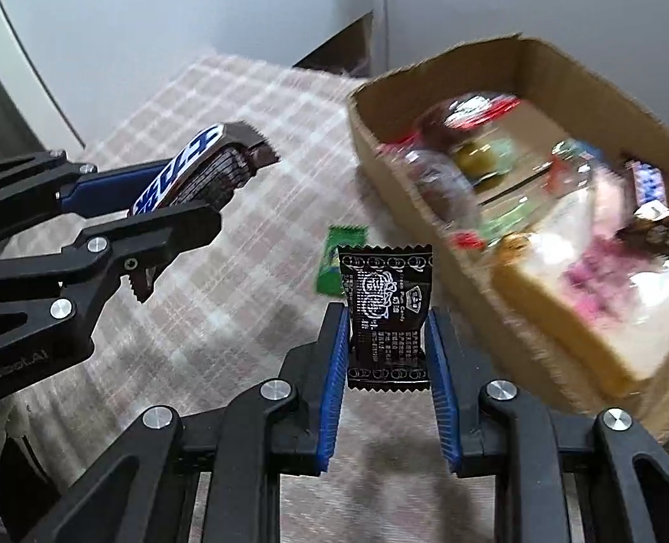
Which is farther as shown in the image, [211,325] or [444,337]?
[211,325]

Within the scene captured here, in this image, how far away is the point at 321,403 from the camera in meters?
0.082

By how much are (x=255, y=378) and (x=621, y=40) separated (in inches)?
27.03

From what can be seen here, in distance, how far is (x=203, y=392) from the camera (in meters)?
0.218

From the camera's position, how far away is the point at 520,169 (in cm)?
24.5

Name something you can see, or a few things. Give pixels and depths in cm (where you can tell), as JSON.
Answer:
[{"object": "small black candy packet", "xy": [387, 317], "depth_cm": 11.6}, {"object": "green candy packet", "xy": [331, 261]}]

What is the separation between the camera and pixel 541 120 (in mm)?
264

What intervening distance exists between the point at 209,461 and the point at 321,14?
72.5 cm

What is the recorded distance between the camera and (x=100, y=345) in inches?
9.69

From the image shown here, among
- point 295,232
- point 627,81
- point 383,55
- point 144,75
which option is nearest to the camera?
point 295,232

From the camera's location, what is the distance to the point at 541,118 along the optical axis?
264 millimetres

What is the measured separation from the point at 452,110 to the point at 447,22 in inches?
22.40

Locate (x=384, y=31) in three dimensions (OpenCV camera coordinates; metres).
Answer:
(0.097, -0.518, 0.723)

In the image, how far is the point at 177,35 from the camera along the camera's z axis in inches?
16.41

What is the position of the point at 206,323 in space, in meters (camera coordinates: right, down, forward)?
(-0.083, 0.035, 0.242)

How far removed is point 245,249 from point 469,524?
0.219 meters

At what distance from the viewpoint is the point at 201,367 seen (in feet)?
0.743

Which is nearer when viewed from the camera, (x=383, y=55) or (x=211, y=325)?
(x=211, y=325)
